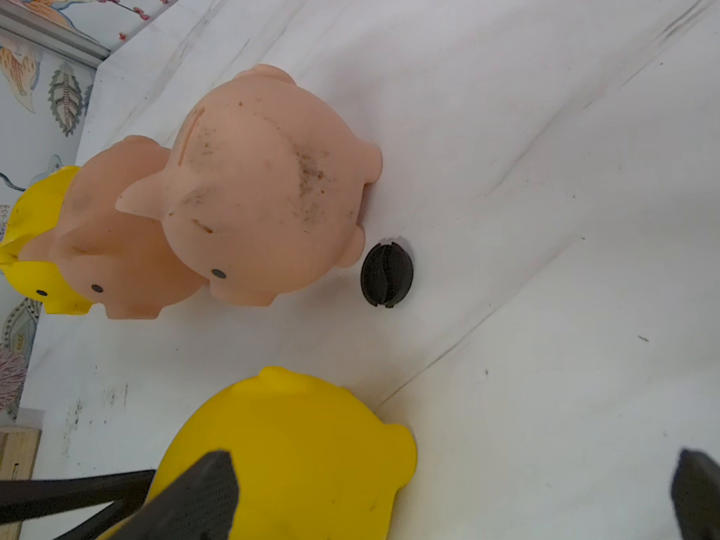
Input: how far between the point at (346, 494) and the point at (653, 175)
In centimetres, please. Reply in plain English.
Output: The distance separating the point at (346, 494) and the point at (653, 175) is roughly 17.4 centimetres.
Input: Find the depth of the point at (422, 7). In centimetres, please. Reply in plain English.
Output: The point at (422, 7) sits 28.6 centimetres from the camera.
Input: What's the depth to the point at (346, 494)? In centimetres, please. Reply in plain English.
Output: Relative to the camera, the point at (346, 494) sits at a depth of 18.4 centimetres.
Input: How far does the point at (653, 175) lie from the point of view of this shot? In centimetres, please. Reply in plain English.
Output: The z-distance from the camera to the point at (653, 175) is 17.3 centimetres.
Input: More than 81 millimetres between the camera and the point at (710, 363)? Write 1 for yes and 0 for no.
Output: 1
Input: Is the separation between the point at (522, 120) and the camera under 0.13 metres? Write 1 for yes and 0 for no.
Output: 0
